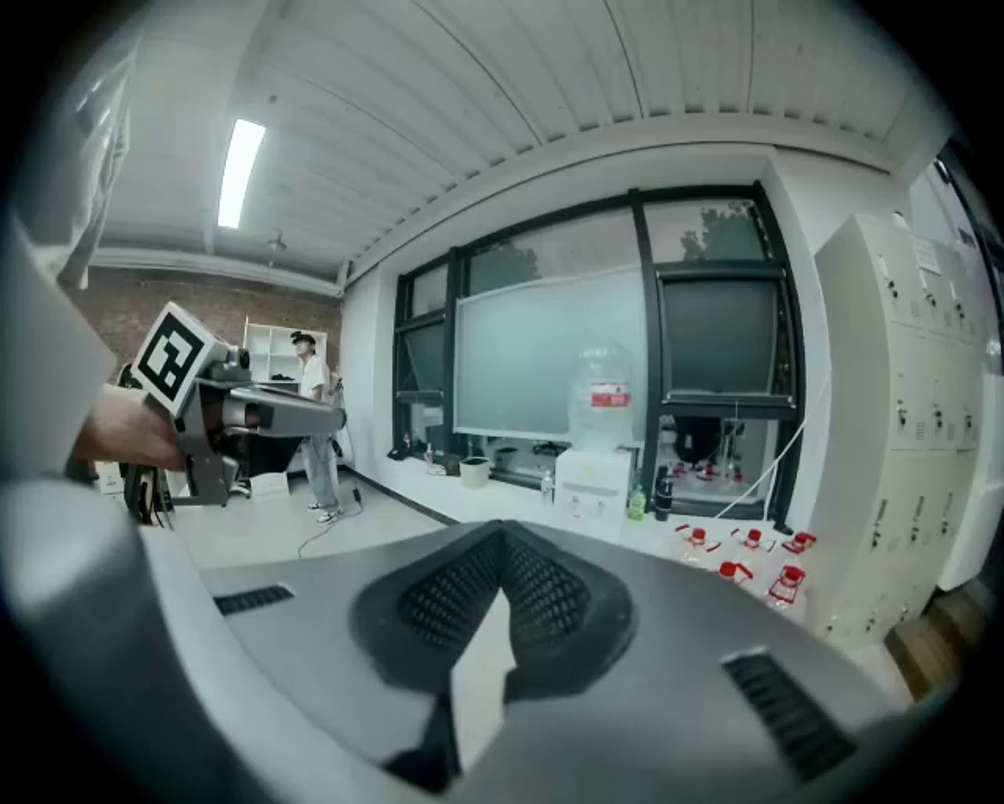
Q1. Width of the plastic-wrapped bottle seen at (601, 380) please. A rough figure will do.
A1. About 0.24 metres.

Q2. What's your best estimate of how long the plastic-wrapped bottle seen at (601, 380) is? A rough figure will do.
A2. About 0.42 metres.

